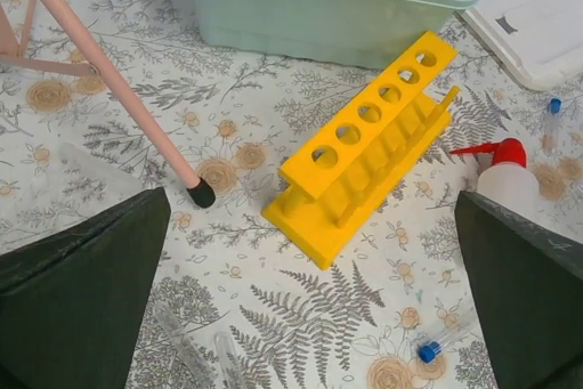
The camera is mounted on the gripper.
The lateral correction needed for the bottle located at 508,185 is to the right.
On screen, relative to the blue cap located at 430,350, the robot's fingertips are higher.
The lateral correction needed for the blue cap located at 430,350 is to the right.
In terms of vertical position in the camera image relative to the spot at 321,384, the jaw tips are further up.
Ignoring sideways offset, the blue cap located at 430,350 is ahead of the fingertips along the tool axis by 0.048m.
